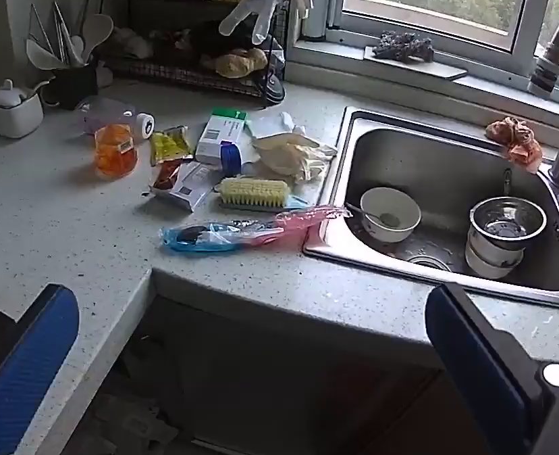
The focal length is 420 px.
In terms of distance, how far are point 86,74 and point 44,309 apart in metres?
0.726

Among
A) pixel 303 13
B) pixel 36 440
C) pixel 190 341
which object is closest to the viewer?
pixel 36 440

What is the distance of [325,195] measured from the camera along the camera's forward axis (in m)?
0.580

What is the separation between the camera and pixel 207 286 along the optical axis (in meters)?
0.453

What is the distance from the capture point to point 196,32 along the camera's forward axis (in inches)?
29.48

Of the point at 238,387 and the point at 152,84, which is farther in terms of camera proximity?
the point at 152,84

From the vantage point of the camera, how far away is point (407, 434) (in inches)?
25.17

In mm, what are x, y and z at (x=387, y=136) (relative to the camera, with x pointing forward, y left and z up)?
(771, -210, 171)

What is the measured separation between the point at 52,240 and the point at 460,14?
91.0 centimetres

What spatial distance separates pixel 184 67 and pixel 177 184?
319mm

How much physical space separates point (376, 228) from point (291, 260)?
316 millimetres

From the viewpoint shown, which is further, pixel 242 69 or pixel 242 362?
pixel 242 69

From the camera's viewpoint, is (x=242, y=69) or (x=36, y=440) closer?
(x=36, y=440)

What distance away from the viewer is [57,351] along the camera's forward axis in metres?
0.095

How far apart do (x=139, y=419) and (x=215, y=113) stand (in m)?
0.640

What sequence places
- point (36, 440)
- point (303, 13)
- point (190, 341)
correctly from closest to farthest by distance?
point (36, 440), point (190, 341), point (303, 13)

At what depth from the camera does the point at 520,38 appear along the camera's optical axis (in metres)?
0.748

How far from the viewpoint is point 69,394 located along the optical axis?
1.097 feet

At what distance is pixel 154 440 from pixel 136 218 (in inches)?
24.69

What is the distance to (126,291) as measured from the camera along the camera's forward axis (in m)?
0.433

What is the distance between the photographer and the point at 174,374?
2.196 feet

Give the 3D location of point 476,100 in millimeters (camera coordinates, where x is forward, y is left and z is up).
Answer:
(777, -423, 253)

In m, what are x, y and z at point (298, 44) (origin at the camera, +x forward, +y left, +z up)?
(0.820, -0.043, 0.387)
